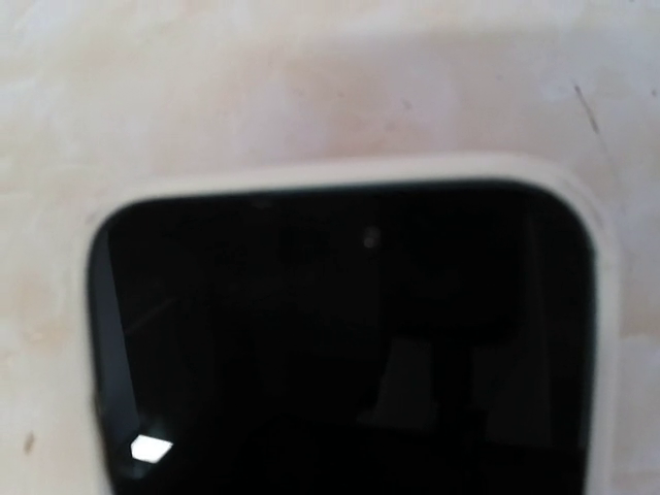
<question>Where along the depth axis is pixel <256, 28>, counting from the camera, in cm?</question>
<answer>12.7 cm or so.</answer>
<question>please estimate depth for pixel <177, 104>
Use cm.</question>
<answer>Its depth is about 12.6 cm.</answer>
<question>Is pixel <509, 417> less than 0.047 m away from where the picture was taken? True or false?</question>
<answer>False</answer>
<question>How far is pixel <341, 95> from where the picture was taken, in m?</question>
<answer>Maybe 0.119 m.</answer>
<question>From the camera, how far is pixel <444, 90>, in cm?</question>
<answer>That's 11.6 cm.</answer>
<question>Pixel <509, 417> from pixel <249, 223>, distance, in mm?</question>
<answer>Roughly 69 mm in a straight line.</answer>
